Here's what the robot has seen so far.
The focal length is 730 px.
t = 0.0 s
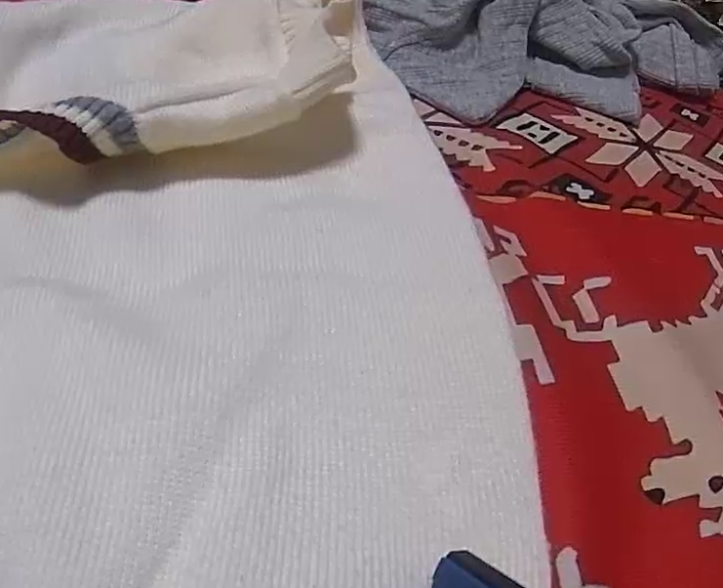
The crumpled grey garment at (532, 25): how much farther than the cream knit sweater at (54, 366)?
Approx. 222 mm
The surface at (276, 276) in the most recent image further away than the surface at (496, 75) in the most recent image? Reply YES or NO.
NO
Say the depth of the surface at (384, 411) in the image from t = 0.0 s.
Approx. 182 mm
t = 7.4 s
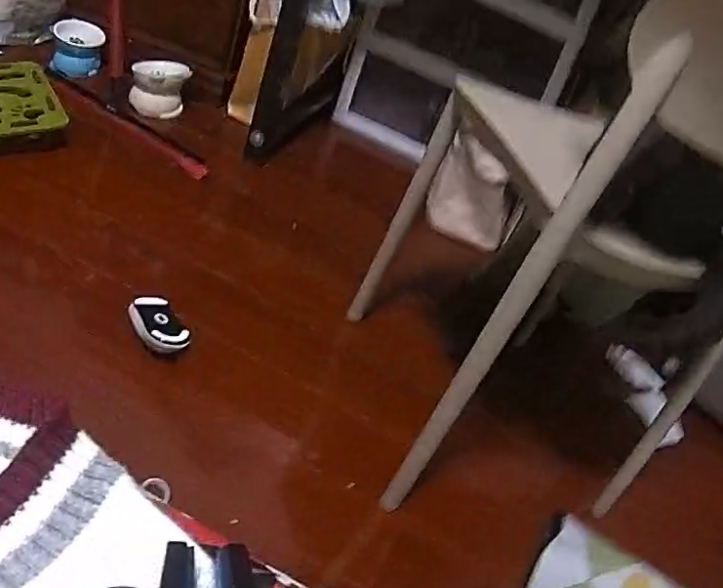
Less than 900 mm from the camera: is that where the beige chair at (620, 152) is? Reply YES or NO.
YES
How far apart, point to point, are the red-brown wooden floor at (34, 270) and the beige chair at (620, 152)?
Approx. 844 mm
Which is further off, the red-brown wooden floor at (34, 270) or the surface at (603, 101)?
The surface at (603, 101)
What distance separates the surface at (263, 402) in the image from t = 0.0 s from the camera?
Approx. 177 mm
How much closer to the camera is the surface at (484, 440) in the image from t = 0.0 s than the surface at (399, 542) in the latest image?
700 mm
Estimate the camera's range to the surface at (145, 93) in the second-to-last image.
Approx. 239 mm
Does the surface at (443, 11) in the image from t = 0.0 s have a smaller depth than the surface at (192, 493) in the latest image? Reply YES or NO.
YES
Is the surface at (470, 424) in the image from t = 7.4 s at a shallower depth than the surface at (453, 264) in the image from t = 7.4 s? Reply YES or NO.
YES
